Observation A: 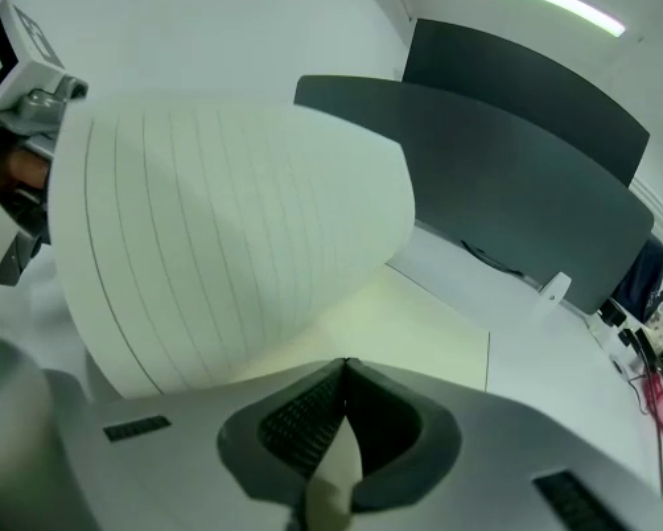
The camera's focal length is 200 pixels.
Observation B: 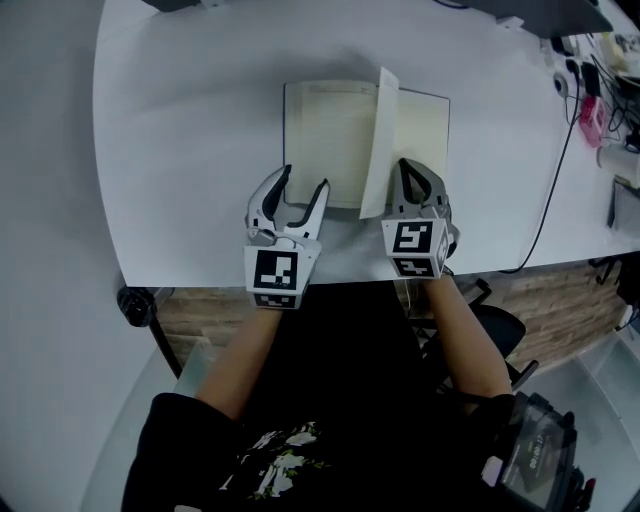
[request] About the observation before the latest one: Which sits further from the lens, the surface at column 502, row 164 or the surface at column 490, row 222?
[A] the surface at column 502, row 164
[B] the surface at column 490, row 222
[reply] [B] the surface at column 490, row 222
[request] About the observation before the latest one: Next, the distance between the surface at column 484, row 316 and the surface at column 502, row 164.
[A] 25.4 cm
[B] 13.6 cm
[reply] [A] 25.4 cm
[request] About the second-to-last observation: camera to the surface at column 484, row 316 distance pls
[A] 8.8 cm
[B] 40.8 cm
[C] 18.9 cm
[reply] [C] 18.9 cm
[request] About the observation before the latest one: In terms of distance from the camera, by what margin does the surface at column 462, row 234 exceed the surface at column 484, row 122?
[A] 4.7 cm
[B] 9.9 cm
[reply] [B] 9.9 cm
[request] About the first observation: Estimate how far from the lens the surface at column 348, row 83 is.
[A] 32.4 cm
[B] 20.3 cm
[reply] [A] 32.4 cm
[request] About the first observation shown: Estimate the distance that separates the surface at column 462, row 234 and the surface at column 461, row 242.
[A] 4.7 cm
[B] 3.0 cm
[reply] [B] 3.0 cm
